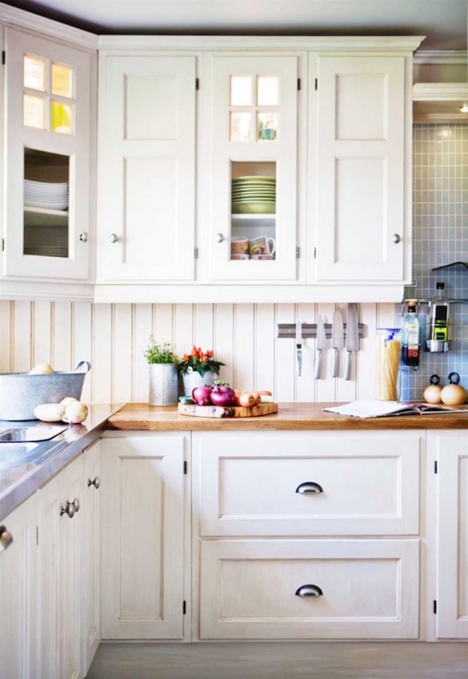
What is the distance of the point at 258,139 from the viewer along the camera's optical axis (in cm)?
234

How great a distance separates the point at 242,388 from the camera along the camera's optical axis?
2635mm

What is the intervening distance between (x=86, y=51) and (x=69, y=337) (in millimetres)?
1156

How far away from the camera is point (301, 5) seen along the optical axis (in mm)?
2232

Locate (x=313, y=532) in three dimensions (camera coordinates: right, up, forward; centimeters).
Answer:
(28, -68, 210)

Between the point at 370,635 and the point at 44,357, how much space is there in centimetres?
169

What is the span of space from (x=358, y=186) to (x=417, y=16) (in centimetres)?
69

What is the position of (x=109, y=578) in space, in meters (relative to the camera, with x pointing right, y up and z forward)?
(-0.43, -0.82, 2.05)

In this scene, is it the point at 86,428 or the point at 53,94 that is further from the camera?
the point at 53,94

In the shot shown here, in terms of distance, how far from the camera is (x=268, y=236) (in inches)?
93.1

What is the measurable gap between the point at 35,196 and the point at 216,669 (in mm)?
1809

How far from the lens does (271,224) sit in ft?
7.75

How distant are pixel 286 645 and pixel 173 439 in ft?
2.79

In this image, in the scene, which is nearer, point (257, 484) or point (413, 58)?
point (257, 484)

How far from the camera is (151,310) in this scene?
2.62 metres

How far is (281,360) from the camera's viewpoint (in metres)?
2.64

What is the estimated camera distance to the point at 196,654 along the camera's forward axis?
6.89 feet

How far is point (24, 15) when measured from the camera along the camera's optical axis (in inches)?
85.3

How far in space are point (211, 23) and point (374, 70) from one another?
0.67 meters

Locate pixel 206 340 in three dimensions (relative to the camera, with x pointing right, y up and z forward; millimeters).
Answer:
(-119, -6, 2623)

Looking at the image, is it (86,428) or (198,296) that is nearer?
(86,428)
